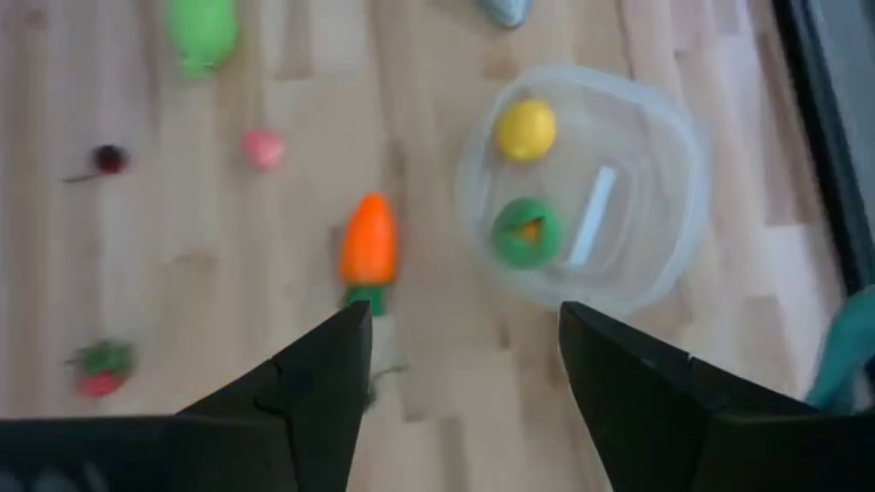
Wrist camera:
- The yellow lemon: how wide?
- around 0.04 meters
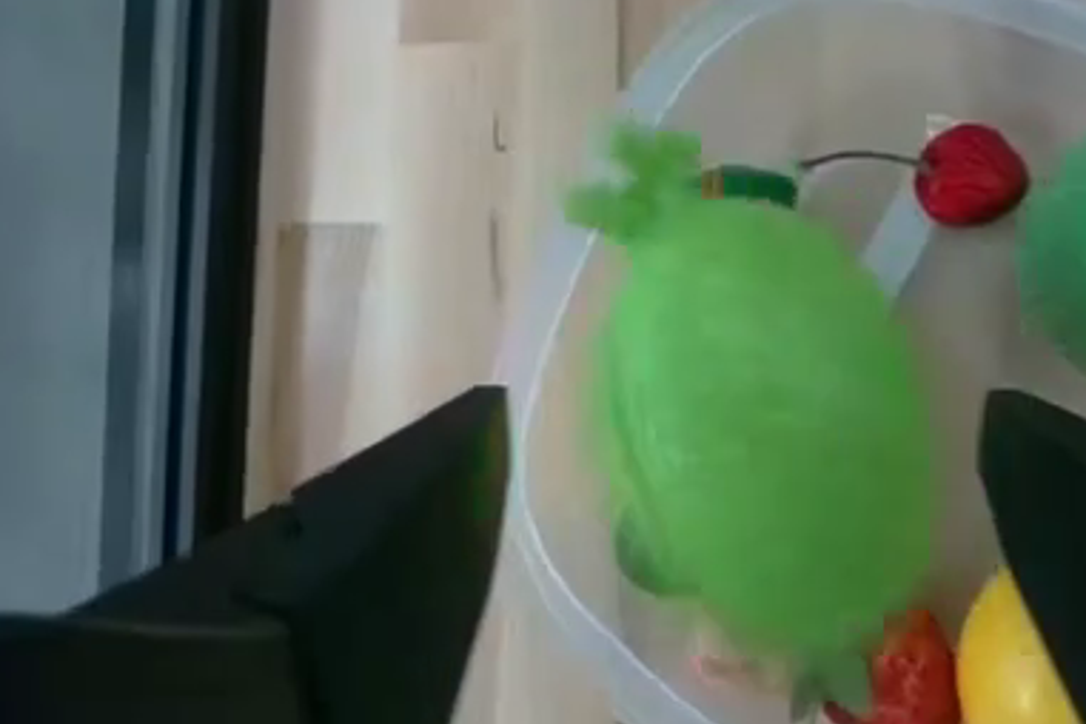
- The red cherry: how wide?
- around 0.03 meters
